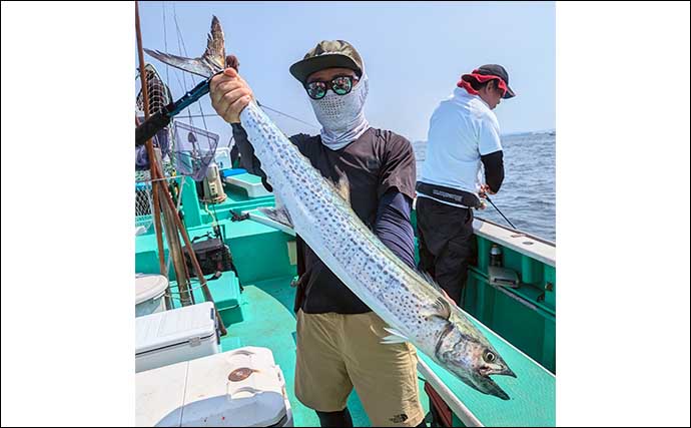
(1) Along the viewing direction, how far away is the sunglasses?
Solution: That's 1.49m.
(2) Is the black cap with red brim at (491, 75) farther from the camera than the face mask, or is it the other way around?
Solution: That would be the black cap with red brim.
(3) will need to grip the face mask, how wide is it
Solution: 0.26m
